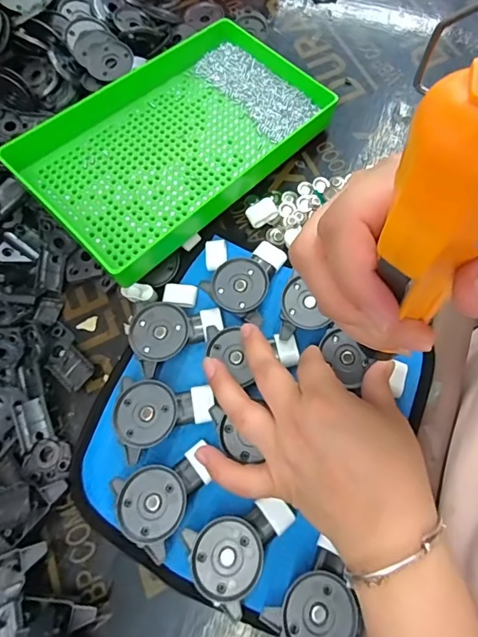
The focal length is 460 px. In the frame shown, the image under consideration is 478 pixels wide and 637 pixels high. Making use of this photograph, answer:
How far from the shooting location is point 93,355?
38.3cm

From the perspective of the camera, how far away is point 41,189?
38.0 centimetres

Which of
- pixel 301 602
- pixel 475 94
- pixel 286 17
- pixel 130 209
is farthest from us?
pixel 286 17

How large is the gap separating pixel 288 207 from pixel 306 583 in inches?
10.54

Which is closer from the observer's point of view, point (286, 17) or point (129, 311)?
point (129, 311)

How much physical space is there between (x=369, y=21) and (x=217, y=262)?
312 mm

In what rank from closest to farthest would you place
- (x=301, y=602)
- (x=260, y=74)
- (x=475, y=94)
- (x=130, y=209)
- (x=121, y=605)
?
1. (x=475, y=94)
2. (x=301, y=602)
3. (x=121, y=605)
4. (x=130, y=209)
5. (x=260, y=74)

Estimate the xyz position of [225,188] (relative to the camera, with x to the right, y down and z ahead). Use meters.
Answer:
(-0.011, -0.110, 0.375)

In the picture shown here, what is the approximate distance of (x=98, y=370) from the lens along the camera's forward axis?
0.380 meters

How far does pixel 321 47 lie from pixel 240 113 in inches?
5.16

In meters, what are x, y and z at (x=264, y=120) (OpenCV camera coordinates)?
(0.023, -0.181, 0.395)

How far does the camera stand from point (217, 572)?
30.5 centimetres

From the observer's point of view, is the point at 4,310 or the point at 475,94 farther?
the point at 4,310

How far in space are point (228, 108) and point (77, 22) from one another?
17.2 centimetres

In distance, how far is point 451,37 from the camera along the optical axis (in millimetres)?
415

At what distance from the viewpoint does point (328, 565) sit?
0.979ft

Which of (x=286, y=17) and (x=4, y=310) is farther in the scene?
(x=286, y=17)

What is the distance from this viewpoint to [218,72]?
1.362 feet

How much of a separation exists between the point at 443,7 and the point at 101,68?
1.179 feet

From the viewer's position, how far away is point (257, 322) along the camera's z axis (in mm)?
355

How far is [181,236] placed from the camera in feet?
1.234

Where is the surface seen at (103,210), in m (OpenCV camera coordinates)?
(-0.107, -0.089, 0.371)

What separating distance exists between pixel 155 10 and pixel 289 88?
7.57 inches
